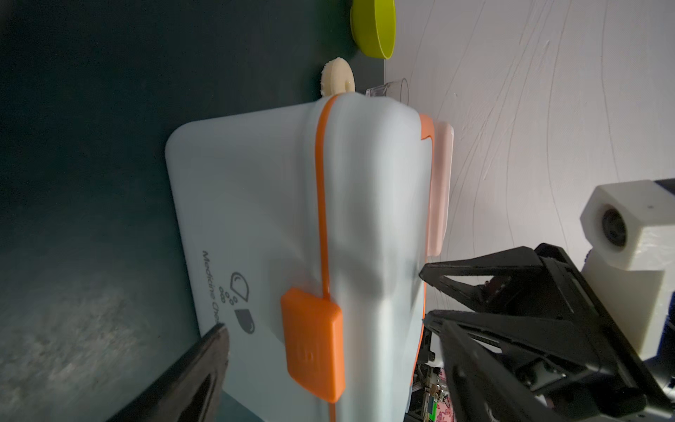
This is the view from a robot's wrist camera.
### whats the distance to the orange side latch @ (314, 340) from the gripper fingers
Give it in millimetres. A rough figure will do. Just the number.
31

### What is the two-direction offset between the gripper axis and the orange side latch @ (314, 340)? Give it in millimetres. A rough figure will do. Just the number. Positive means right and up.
-10, -24

